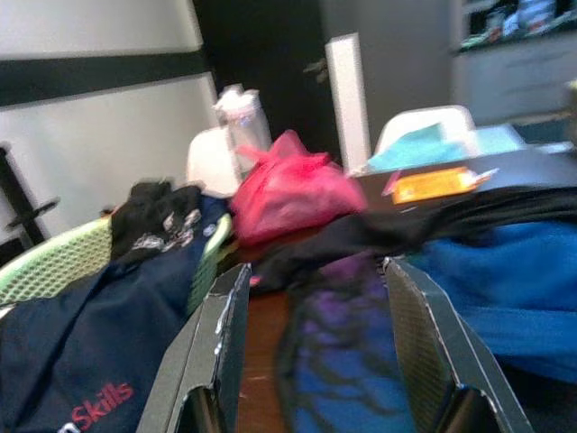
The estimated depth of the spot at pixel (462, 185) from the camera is 63.3 centimeters.
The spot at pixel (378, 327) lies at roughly 31.7 centimeters from the camera.
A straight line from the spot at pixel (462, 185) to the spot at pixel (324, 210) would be 24.5 centimeters long.
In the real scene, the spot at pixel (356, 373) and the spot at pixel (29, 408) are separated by 26.0 centimeters, point to point.
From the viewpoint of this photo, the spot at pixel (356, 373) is 28.8 centimeters away.
